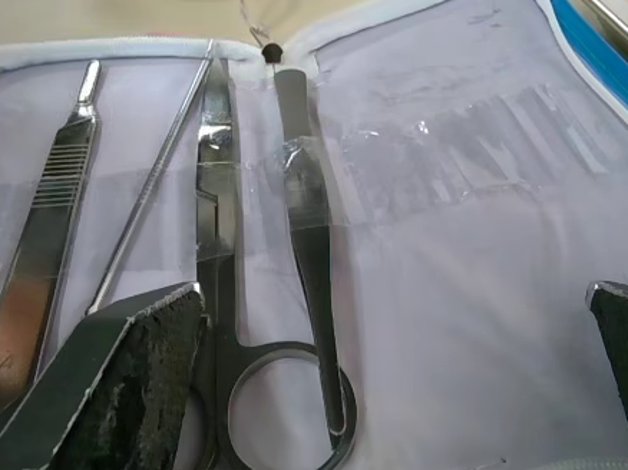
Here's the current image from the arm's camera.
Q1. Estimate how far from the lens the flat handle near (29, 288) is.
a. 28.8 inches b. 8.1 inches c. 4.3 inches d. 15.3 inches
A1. c

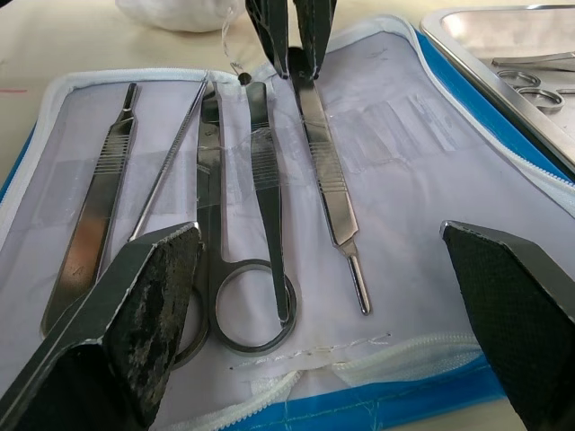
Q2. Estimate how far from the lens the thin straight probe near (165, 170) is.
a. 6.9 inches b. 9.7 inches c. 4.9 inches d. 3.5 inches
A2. c

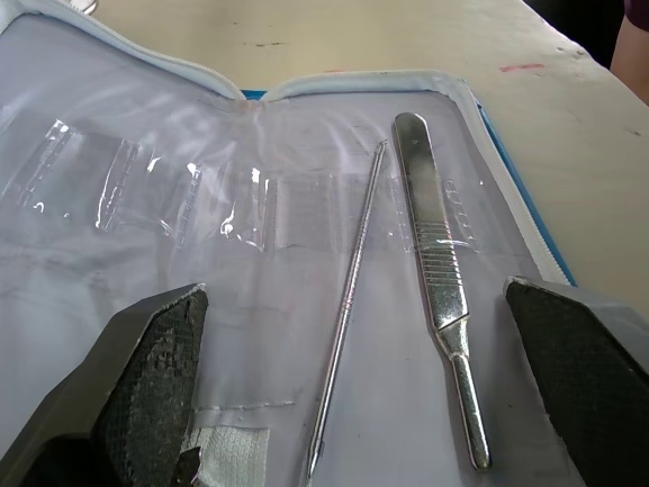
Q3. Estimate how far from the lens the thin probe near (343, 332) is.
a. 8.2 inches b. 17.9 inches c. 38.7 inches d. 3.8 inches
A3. d

